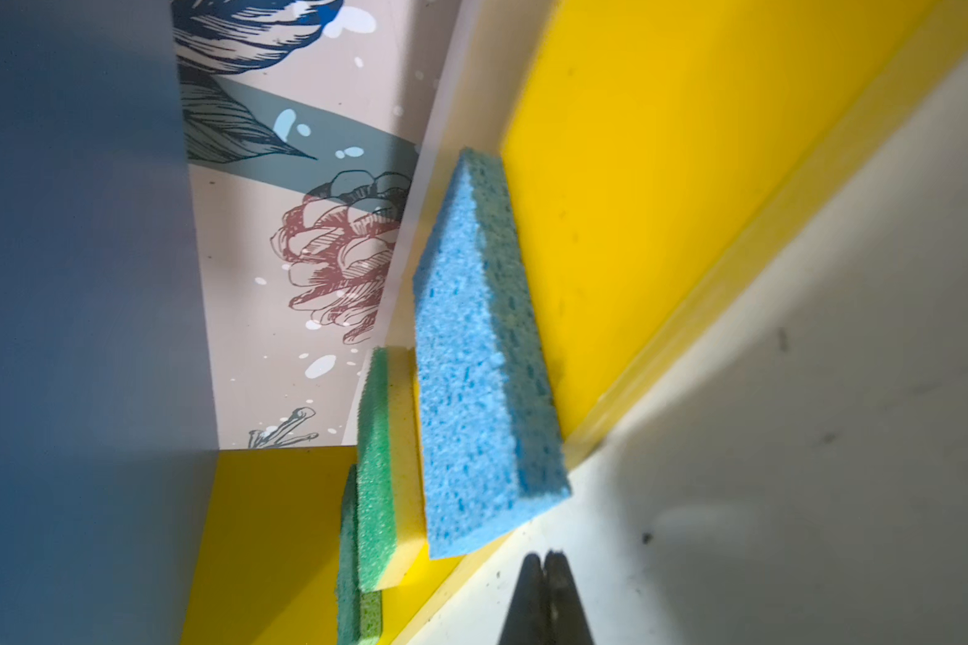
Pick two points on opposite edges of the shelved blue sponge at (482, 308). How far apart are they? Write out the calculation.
True span ~ 11.9 cm
Opposite edges: (471, 149), (500, 537)
Span in pixels = sqrt((500 - 471)**2 + (537 - 149)**2) = 389 px
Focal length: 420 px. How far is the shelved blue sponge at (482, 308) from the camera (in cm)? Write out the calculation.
Depth = focal length * true span / span in pixels = 420 * 11.9 / 389 = 12.8 cm
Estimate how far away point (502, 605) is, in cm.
15.5
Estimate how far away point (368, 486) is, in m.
0.236
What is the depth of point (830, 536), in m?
0.064
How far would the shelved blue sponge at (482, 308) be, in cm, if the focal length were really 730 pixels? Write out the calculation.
Depth = focal length * true span / span in pixels = 730 * 11.9 / 389 = 22.3 cm
